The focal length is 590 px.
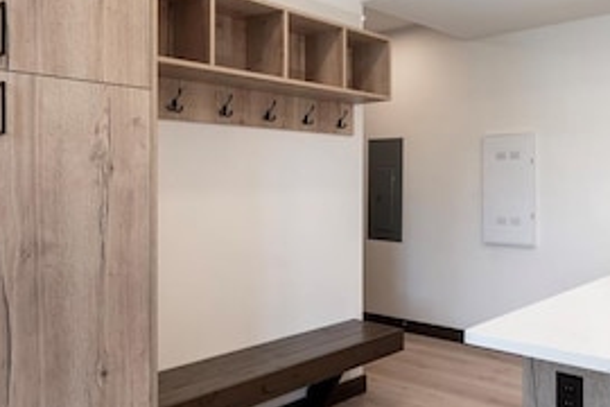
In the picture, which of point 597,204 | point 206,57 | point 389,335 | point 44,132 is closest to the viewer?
point 44,132

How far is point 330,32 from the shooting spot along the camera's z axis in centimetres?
313

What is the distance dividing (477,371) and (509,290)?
76cm

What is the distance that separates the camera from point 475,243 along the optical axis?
4.65 m

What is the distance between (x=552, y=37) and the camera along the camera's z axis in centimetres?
407

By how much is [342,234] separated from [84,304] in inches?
74.4

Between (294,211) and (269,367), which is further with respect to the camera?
(294,211)

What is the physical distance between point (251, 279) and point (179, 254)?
44cm

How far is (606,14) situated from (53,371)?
3806mm

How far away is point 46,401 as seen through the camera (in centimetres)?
183

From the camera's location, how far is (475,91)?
460cm

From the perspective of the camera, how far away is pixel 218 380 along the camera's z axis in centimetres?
259

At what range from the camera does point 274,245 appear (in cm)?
318

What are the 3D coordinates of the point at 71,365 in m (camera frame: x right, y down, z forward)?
(-0.67, 0.47, 1.87)

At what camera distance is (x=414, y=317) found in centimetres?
511

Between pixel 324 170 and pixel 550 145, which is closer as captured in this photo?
pixel 324 170

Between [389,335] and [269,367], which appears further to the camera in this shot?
[389,335]

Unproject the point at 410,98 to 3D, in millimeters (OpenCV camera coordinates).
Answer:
(965, -941, 5099)

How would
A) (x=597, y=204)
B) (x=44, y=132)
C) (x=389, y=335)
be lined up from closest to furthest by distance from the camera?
1. (x=44, y=132)
2. (x=389, y=335)
3. (x=597, y=204)

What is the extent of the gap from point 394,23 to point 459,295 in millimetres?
2356

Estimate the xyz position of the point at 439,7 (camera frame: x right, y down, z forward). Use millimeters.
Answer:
(888, -1266, 3657)

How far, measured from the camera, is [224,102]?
115 inches

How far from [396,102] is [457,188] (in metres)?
1.02
